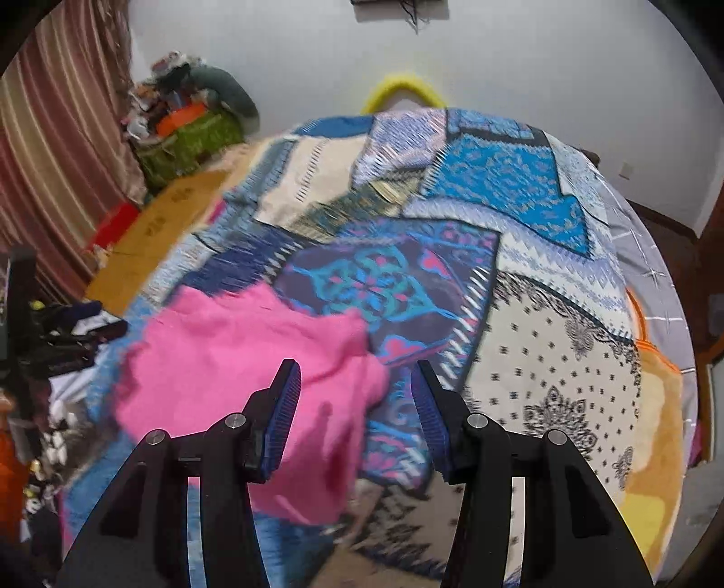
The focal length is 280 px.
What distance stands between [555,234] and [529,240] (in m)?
0.065

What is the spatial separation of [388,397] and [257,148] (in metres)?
0.697

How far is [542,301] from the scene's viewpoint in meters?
0.219

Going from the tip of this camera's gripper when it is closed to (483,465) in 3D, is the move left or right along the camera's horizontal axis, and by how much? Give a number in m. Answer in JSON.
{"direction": "right", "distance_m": 0.032}

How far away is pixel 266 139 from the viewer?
63.1cm

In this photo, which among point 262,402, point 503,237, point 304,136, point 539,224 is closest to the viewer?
point 262,402

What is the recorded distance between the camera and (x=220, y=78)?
3.327 ft

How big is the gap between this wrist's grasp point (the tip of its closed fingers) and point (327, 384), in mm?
59

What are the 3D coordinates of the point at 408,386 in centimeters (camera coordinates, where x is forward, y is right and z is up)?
(19.5, 4.0, -6.3)

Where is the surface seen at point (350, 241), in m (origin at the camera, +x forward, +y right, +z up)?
(0.335, -0.003, 0.071)

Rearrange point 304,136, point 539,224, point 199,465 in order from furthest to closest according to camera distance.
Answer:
point 304,136 > point 539,224 > point 199,465

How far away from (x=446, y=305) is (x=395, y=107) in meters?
1.332

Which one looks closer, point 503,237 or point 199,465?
point 199,465

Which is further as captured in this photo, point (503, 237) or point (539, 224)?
point (539, 224)

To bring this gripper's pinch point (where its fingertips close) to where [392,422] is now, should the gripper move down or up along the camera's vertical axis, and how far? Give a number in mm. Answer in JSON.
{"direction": "down", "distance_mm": 49}

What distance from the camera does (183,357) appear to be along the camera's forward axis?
0.726 feet

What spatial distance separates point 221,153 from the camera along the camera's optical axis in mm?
916

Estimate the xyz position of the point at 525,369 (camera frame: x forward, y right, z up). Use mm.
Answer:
(192, 140, -56)

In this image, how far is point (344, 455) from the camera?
155mm

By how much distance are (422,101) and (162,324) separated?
1.379 metres

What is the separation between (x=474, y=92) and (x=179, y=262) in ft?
4.450

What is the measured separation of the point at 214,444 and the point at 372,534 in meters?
0.128

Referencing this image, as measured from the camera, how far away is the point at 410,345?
21.0cm

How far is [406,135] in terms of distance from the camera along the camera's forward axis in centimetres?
49.4

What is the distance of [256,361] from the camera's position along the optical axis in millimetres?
185

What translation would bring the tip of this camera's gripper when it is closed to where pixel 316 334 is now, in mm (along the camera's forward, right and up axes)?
(59, -26, 13)

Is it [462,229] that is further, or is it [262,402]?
[462,229]
